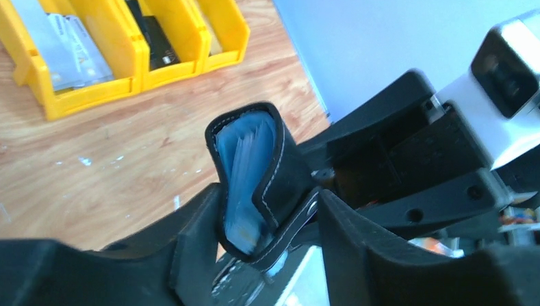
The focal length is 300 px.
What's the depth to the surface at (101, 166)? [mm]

Around 380 mm.

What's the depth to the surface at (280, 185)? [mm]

Around 136 mm.

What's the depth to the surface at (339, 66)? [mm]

Around 874 mm.

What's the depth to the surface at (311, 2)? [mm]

Around 833 mm.

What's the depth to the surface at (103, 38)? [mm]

Around 395 mm.

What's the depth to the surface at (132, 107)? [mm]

Around 431 mm.

